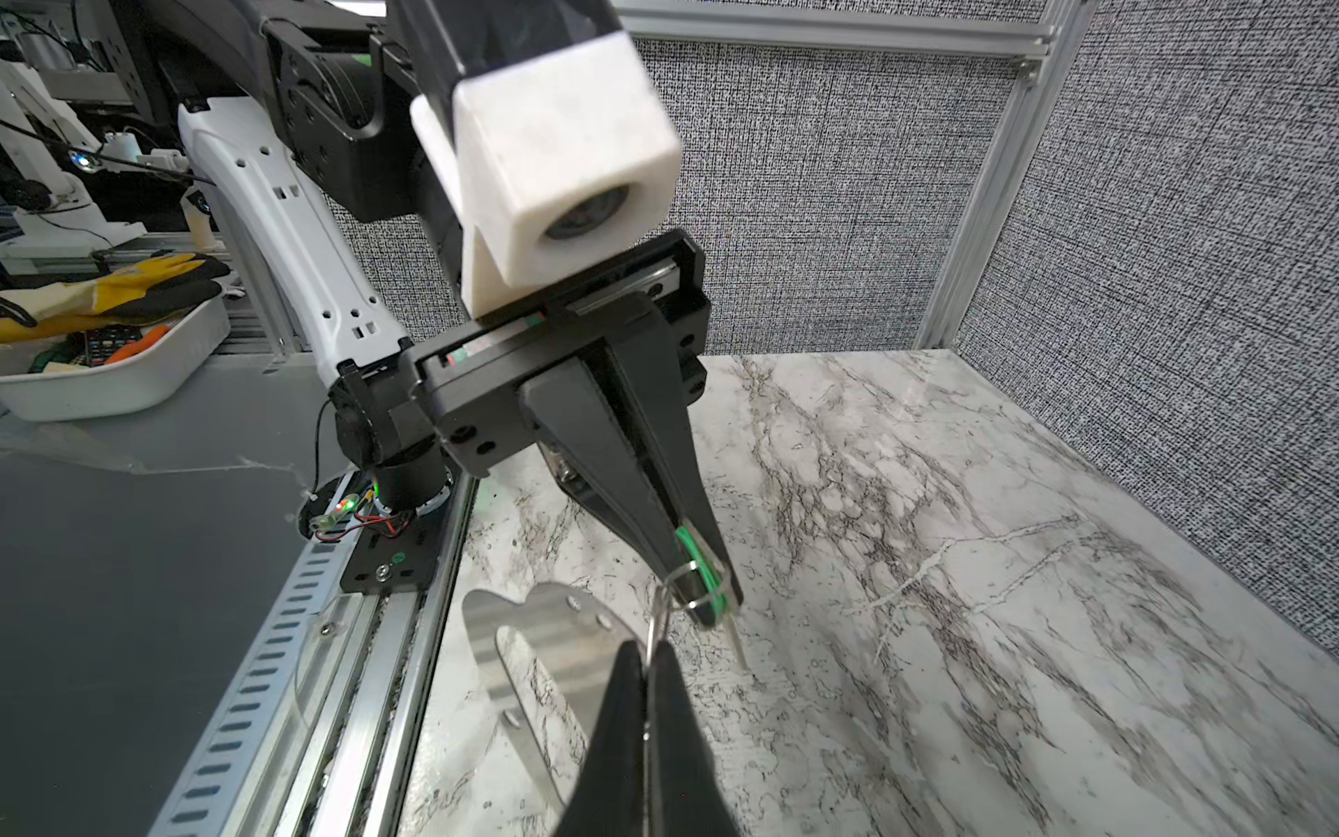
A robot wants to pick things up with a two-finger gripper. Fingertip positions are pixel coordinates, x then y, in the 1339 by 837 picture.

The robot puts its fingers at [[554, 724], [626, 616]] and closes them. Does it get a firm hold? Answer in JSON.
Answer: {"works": true}

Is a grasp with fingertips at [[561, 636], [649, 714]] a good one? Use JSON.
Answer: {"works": false, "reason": "slips"}

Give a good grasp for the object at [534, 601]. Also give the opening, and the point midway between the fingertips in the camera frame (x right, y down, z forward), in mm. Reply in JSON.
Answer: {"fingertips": [[538, 698], [617, 604]], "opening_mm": 86, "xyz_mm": [-52, 175, 355]}

